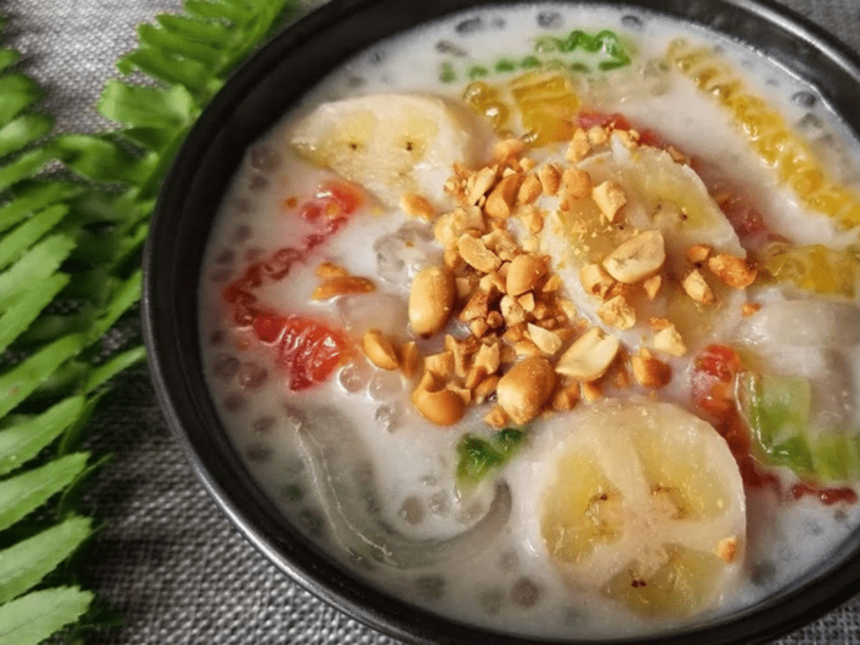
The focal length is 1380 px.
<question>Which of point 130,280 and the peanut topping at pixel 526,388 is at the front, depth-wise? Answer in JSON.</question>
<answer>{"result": "peanut topping at pixel 526,388"}</answer>
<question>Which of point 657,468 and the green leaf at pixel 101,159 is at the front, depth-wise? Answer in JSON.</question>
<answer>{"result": "point 657,468"}</answer>
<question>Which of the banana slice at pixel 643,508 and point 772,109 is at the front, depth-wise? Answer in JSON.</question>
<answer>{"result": "banana slice at pixel 643,508"}</answer>
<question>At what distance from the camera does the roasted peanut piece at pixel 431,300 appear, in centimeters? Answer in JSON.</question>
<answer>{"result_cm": 23.6}</answer>
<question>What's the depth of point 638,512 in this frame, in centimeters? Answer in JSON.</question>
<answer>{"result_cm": 21.8}</answer>
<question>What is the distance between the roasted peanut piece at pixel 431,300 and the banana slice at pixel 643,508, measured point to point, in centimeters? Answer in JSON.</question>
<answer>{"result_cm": 5.0}</answer>
